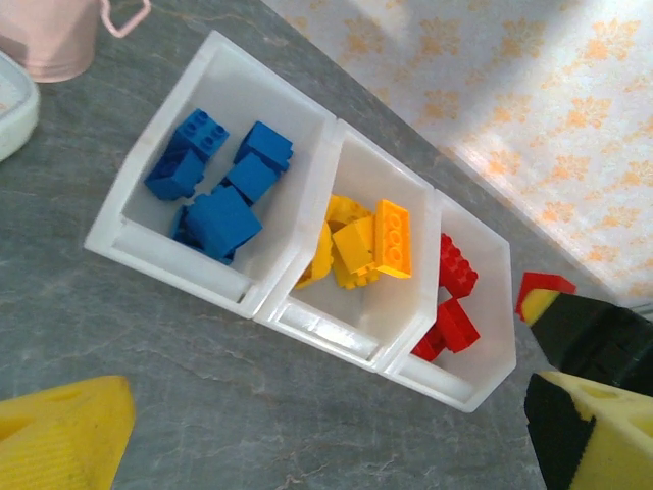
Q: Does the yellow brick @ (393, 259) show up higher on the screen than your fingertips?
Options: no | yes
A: yes
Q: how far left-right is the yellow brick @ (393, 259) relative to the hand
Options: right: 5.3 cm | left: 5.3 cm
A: right: 5.3 cm
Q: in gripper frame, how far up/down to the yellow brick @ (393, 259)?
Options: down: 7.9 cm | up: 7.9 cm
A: down: 7.9 cm
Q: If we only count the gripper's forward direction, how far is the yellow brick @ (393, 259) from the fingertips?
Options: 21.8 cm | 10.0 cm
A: 21.8 cm
